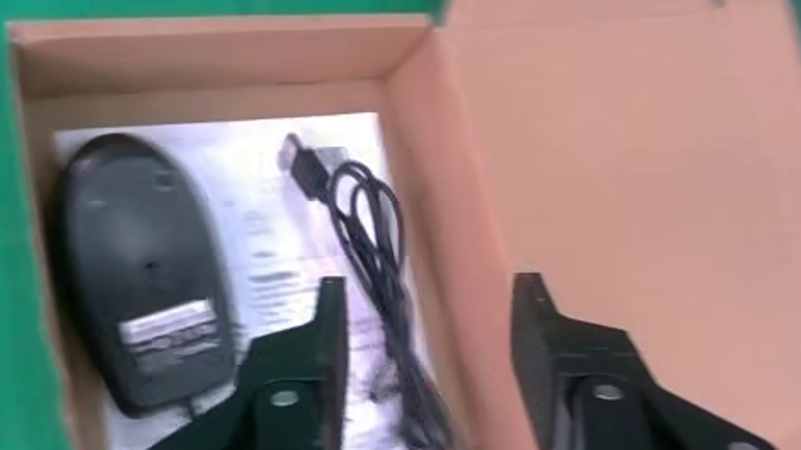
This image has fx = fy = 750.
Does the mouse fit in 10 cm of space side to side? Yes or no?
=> yes
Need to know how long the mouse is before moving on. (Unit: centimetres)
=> roughly 10.8 cm
